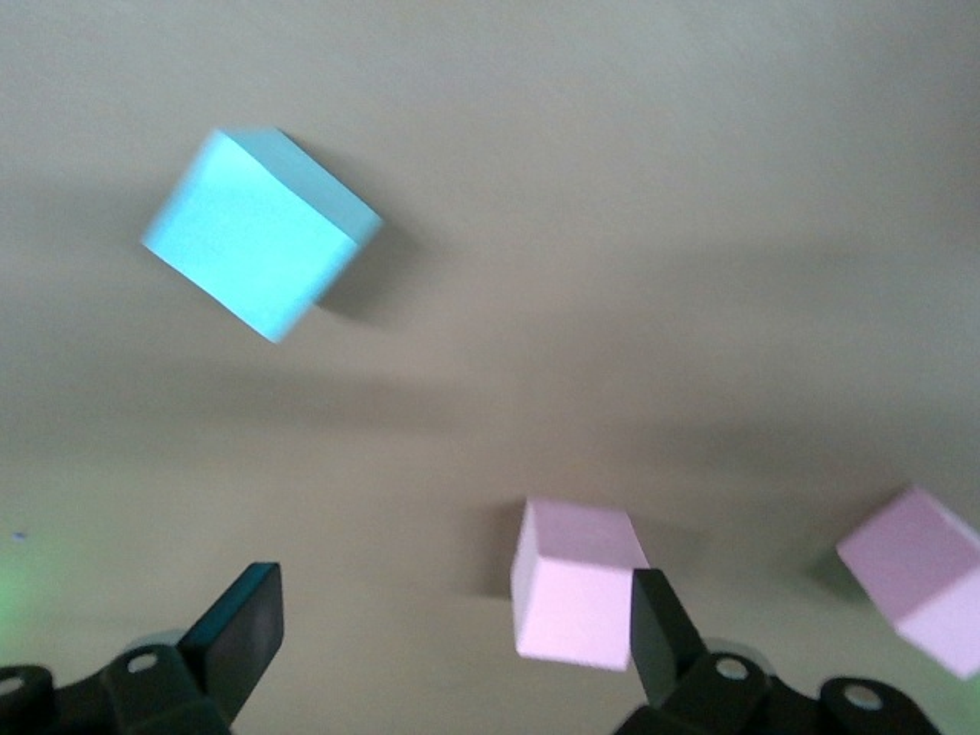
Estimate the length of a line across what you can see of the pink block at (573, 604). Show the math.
Real size ≈ 8.1 cm
Edges: (565, 662), (589, 507)
Apparent size = √((589 - 565)² + (662 - 507)²) = 157 px
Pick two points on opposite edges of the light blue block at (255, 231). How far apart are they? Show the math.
Real size ≈ 7.5 cm
Edges: (207, 292), (313, 159)
Apparent size = √((313 - 207)² + (292 - 159)²) = 170 px
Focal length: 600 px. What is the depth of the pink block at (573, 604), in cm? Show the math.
Distance = focal length × real size / apparent size = 600 × 8.1 / 157 = 31.0 cm
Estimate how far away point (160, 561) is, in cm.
37.5
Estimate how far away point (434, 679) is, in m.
0.413
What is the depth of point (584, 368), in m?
0.315
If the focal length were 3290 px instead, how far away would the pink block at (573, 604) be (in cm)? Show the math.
Distance = focal length × real size / apparent size = 3290 × 8.1 / 157 = 169.7 cm
